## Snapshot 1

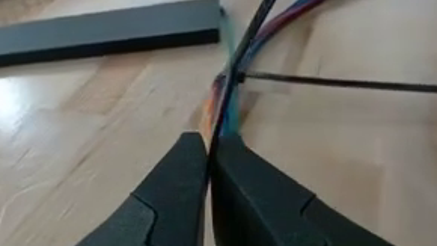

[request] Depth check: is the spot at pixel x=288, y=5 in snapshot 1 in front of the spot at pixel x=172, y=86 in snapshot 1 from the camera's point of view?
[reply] Nope
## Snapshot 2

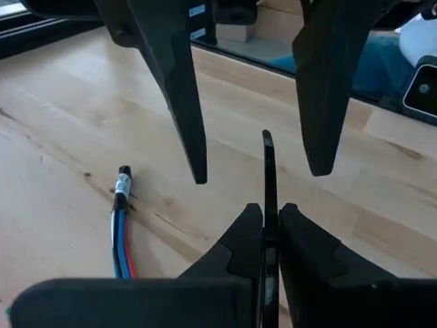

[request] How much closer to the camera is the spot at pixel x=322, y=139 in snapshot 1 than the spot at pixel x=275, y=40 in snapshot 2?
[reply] 243.0 centimeters
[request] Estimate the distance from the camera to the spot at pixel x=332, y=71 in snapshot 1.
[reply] Approximately 25.8 centimeters
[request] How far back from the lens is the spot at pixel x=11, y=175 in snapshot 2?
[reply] Approximately 22.2 centimeters
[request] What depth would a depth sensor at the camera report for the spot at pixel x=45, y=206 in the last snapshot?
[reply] Approximately 20.1 centimeters
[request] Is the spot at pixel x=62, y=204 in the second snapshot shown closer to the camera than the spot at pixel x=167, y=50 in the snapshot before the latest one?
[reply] Yep
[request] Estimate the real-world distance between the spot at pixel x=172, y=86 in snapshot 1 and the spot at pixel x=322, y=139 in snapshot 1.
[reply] Approximately 8.7 centimeters
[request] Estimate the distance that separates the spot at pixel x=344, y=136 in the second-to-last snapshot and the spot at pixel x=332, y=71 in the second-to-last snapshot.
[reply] Approximately 5.2 centimeters
